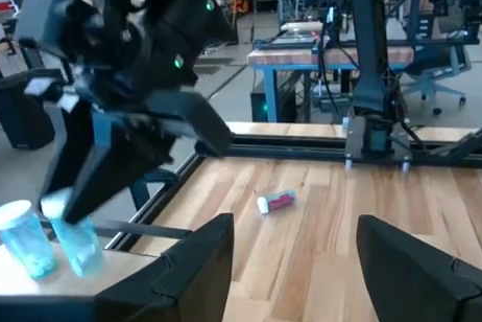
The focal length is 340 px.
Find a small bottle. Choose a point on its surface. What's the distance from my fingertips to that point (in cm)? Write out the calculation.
Where the fingertips would meet: at (302, 231), depth ~ 11.0 cm
Small bottle: at (13, 217), depth ~ 24.9 cm
Forward = object depth - fingertip depth = 24.9 - 11.0 = 13.9 cm
Right of the fingertips ~ -20.2 cm
Down from the fingertips ~ 1.5 cm
Total distance = sqrt(forward**2 + right**2 + down**2) = sqrt(13.9**2 + (-20.2)**2 + 1.5**2) = 24.6 cm
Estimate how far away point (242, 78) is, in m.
4.049
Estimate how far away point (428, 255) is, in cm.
7.7
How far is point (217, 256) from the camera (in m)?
0.080
